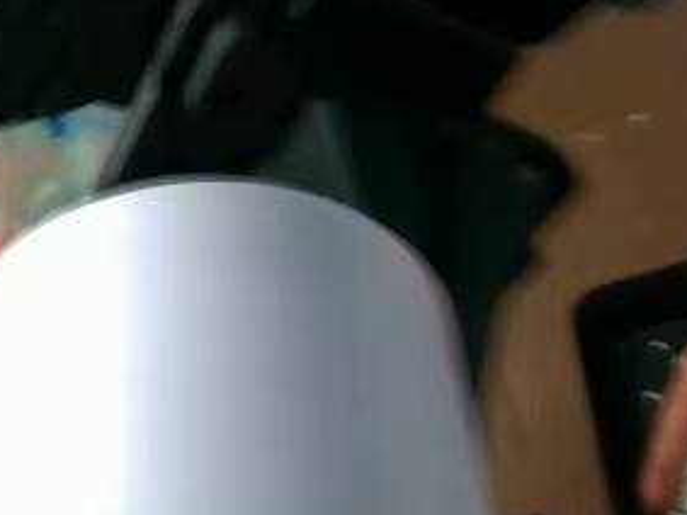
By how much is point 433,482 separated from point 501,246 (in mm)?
87

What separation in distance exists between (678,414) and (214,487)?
472 mm

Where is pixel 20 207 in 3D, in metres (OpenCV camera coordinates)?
(-0.498, -0.079, 1.160)

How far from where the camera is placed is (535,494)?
0.517m

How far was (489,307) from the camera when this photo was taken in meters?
0.157

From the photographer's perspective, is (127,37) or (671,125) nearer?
(127,37)

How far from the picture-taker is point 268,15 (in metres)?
0.164

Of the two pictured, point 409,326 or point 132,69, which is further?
point 132,69

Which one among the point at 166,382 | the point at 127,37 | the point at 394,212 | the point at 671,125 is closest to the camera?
the point at 166,382

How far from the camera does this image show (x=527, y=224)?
0.577 ft

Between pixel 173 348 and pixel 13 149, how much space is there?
1.150m

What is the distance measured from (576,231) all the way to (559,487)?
27.3cm

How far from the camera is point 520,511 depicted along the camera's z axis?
0.512 meters

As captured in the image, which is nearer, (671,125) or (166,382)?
(166,382)

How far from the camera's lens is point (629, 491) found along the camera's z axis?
0.479 metres

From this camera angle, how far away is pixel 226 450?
0.244ft

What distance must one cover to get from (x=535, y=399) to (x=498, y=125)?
42.5cm

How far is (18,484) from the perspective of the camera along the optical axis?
0.241 feet

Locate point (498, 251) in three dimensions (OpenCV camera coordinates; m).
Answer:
(0.030, -0.001, 0.165)

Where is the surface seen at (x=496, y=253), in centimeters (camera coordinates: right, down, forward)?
(2.9, 0.0, 16.4)

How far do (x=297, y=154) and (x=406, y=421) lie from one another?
0.290 feet

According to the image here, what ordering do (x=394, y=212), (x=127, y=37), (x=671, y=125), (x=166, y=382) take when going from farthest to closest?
(x=671, y=125)
(x=127, y=37)
(x=394, y=212)
(x=166, y=382)

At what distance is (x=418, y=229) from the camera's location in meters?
0.156
